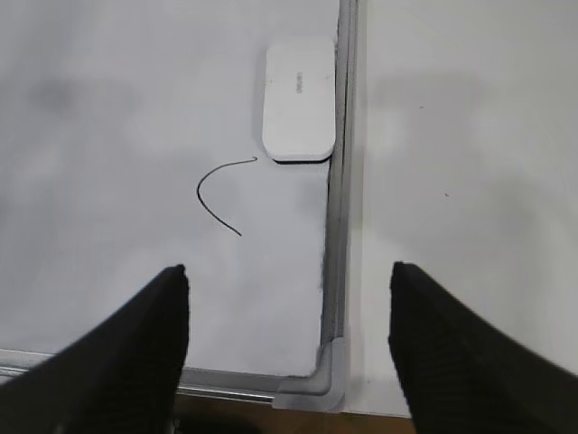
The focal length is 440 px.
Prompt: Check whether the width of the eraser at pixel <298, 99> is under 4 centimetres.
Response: No.

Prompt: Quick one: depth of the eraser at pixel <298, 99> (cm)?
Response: 39.0

